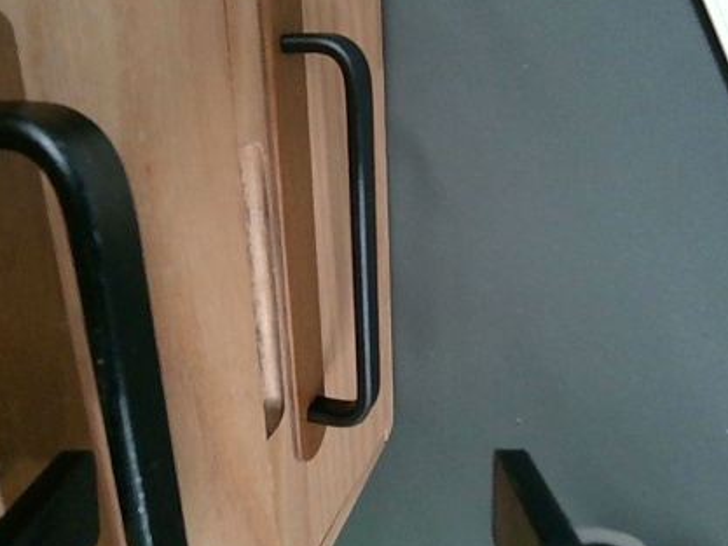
The surface at column 709, row 431 appears at a camera distance of 393 mm.
The image puts the surface at column 524, row 61 at a depth of 348 mm.
The scene depth at the surface at column 576, row 381 is 409 mm.
A straight line from the surface at column 524, row 61 to the surface at column 240, row 231 would be 195 mm long.
Of the surface at column 493, row 341 and the surface at column 240, row 231, the one nearer the lens is the surface at column 240, row 231.
A straight line from the surface at column 250, row 72 to the surface at column 576, row 381 would be 279 mm long.
The surface at column 498, row 391 lies at roughly 432 mm from the camera.
The scene depth at the surface at column 250, row 72 is 229 mm.
